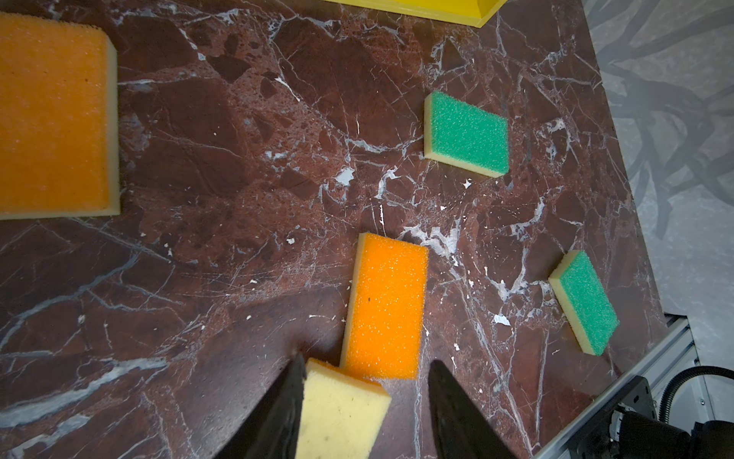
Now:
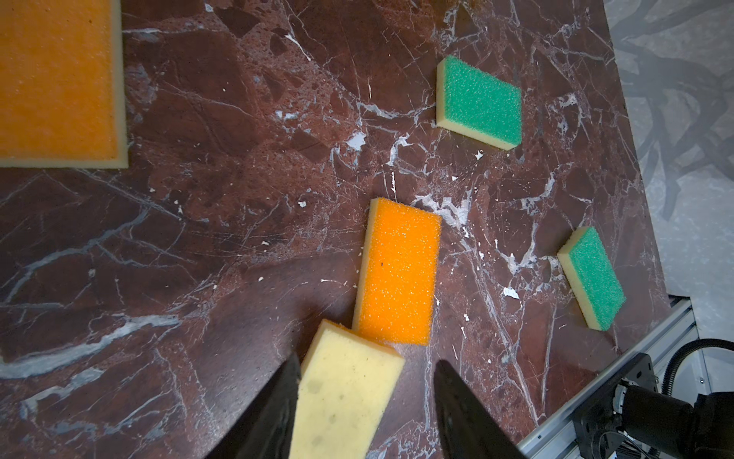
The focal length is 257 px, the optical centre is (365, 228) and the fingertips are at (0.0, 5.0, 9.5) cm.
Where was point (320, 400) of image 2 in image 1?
[306, 442]
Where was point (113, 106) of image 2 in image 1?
[106, 158]
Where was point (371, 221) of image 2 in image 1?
[359, 256]
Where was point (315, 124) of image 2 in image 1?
[304, 162]
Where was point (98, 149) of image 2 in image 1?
[90, 201]
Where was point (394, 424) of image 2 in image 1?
out of view
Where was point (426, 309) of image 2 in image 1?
[414, 343]
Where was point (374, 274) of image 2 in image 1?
[361, 310]
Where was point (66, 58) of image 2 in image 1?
[62, 116]
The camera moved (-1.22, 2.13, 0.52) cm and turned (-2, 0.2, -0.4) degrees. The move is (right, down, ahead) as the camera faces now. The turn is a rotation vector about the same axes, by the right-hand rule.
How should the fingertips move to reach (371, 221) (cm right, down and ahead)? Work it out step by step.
Same point in image 1: (359, 256)
Lens distortion: small, but non-square pixels can throw off triangulation
Depth ≈ 23.1 cm
Right of the camera = (x - centre x) · depth / focal length = (371 - 365) · 23.1 / 257 = 0.5 cm
Down from the camera = (y - centre y) · depth / focal length = (221 - 228) · 23.1 / 257 = -0.6 cm
From the fingertips = (right, down, depth) - fingertips = (0.5, -0.6, 23.1) - (0.0, 5.0, 9.5) = (0.5, -5.6, 13.6) cm
Between the fingers? no
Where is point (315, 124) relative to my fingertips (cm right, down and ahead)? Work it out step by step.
Same point in image 1: (304, 162)
Lens distortion: small, but non-square pixels can throw off triangulation
Depth ≈ 22.8 cm
Right of the camera ≈ -4.4 cm
Down from the camera ≈ -8.6 cm
From the fingertips = (right, down, depth) - fingertips = (-4.4, -8.6, 22.8) - (0.0, 5.0, 9.5) = (-4.4, -13.6, 13.3) cm
Between the fingers? no
